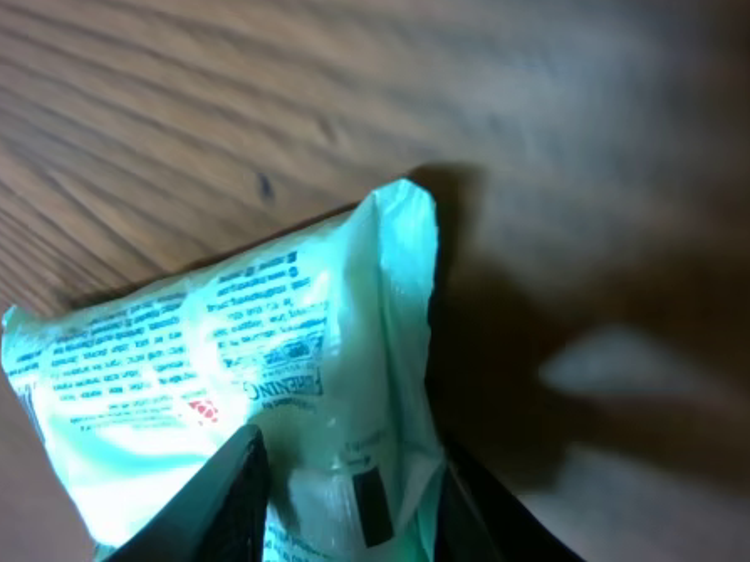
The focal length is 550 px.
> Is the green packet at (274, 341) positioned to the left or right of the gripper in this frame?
left
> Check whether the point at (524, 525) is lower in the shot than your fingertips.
yes
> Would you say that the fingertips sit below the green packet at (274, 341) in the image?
yes
